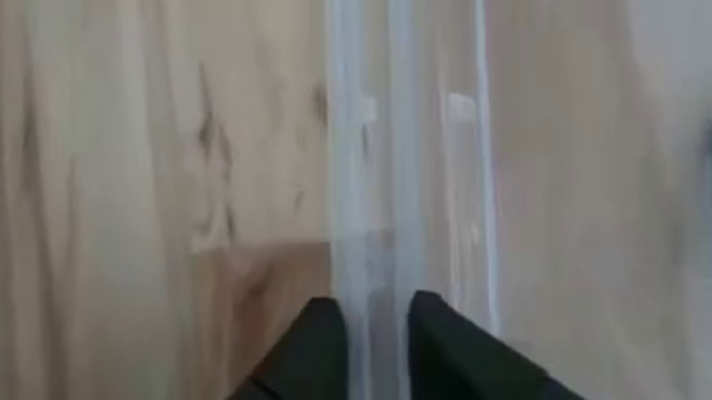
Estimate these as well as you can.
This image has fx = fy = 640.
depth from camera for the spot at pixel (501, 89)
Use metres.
about 0.117 m

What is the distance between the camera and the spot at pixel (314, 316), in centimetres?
about 9.3 cm

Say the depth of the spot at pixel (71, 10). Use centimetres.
about 10.2 cm

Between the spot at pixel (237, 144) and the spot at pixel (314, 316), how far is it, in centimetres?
about 3.2 cm

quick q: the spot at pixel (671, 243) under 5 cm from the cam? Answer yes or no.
no

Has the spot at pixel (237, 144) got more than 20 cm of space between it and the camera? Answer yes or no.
no

